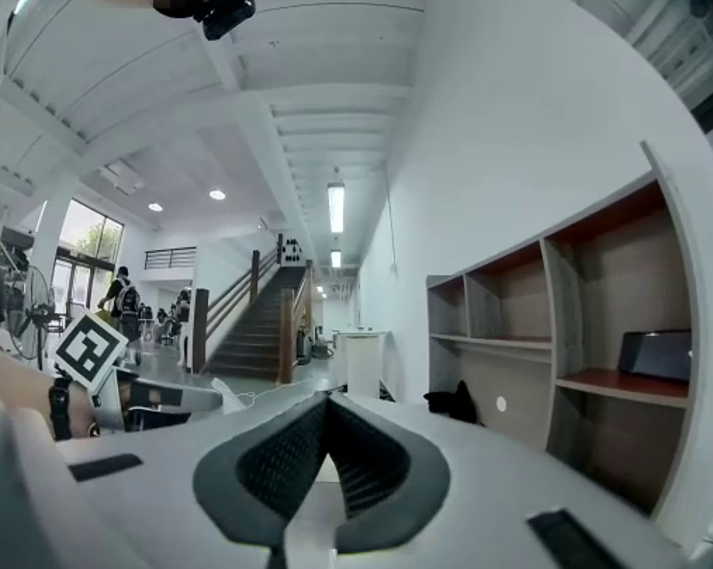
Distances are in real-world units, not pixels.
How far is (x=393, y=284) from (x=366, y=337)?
63.5 centimetres

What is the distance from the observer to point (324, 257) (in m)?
5.151

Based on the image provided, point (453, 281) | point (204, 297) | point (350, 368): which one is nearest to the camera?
point (453, 281)

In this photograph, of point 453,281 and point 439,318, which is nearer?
point 453,281

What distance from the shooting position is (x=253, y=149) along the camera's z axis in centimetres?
167.1

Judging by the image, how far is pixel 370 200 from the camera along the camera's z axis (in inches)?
120.33

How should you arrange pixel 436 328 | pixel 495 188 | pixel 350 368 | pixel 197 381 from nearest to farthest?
pixel 495 188
pixel 436 328
pixel 350 368
pixel 197 381

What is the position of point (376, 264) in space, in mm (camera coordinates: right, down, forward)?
(289, -288, 3099)

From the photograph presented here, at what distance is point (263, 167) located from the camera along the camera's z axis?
76.30 inches

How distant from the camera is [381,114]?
64.40 inches

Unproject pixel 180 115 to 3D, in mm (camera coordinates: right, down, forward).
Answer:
(-1365, -1402, 1102)

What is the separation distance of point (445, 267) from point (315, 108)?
172.9 cm

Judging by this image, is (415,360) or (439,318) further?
(415,360)

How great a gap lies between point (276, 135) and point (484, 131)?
1.849 m

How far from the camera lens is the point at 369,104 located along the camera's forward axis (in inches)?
60.59

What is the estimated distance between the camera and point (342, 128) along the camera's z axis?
178.6 centimetres

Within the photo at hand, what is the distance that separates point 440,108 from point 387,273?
168.8 centimetres

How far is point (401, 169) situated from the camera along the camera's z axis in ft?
5.589

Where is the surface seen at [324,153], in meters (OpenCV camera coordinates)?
(-0.327, -1.444, 2.113)

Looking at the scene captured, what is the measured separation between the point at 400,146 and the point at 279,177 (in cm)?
132.8

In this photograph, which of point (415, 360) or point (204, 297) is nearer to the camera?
point (415, 360)

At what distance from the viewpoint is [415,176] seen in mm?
1406

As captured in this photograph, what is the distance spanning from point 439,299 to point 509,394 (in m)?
0.490
